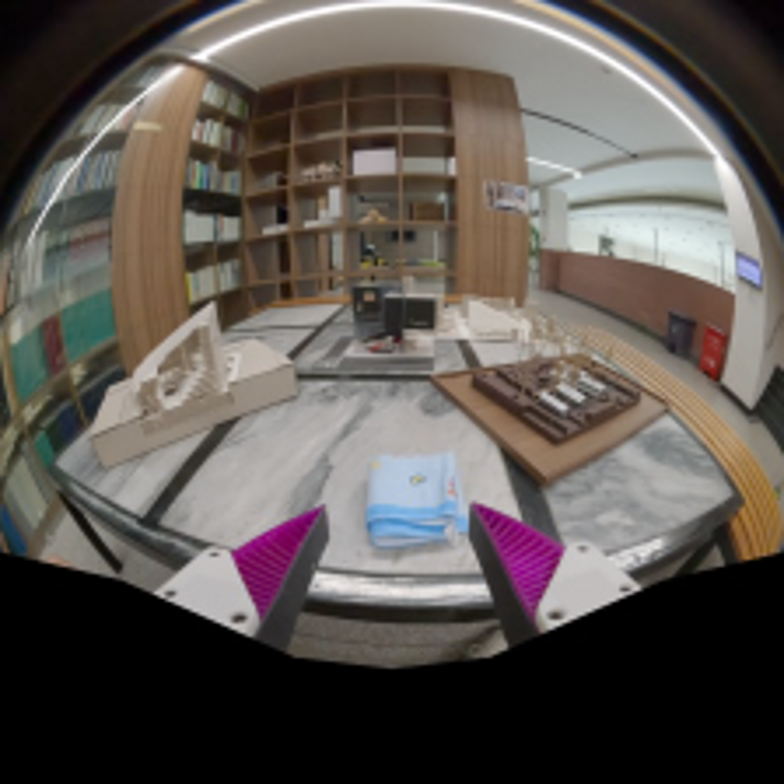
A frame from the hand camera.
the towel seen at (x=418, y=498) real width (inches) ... 4.8
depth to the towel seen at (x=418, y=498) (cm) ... 40.1
